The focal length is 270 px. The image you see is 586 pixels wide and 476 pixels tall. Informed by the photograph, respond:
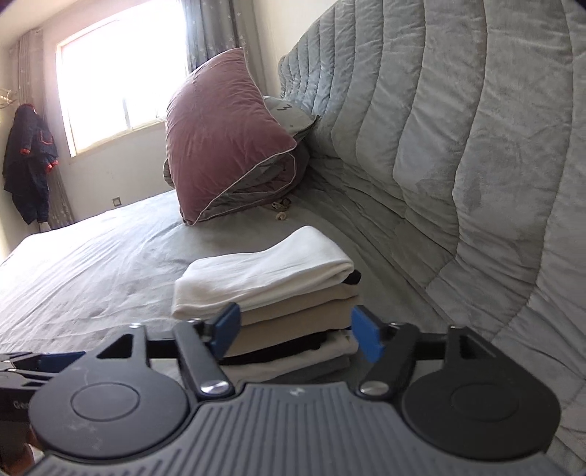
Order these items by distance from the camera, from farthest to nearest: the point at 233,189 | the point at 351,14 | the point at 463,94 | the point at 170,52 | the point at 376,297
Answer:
the point at 170,52
the point at 233,189
the point at 351,14
the point at 376,297
the point at 463,94

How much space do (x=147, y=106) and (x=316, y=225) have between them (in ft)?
7.733

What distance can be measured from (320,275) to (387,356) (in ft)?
0.624

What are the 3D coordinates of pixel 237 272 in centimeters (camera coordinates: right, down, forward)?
(-6.3, 3.1, 28.9)

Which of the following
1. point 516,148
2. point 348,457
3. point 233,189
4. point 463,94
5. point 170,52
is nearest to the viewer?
point 348,457

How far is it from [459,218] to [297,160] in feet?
2.128

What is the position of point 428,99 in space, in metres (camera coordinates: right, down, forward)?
(0.206, -0.225, 0.346)

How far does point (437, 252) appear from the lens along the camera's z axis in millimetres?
384

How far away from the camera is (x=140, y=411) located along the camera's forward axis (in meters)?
0.043

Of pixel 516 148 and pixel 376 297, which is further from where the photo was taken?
pixel 376 297

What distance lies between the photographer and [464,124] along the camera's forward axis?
283mm

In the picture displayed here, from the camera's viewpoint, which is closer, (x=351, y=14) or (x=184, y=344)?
(x=184, y=344)

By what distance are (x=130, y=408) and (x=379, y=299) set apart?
413 mm

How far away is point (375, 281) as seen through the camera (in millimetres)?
452

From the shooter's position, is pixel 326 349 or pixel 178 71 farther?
pixel 178 71

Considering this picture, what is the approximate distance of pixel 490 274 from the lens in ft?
0.932

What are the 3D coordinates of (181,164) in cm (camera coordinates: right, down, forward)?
(-33.4, -23.3, 72.5)

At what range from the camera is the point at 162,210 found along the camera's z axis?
1.122 m

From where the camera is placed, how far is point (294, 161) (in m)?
0.863

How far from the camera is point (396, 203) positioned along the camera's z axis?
19.36 inches

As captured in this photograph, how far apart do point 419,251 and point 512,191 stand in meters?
0.210

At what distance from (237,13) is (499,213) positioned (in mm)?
2574

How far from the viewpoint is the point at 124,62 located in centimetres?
175.2
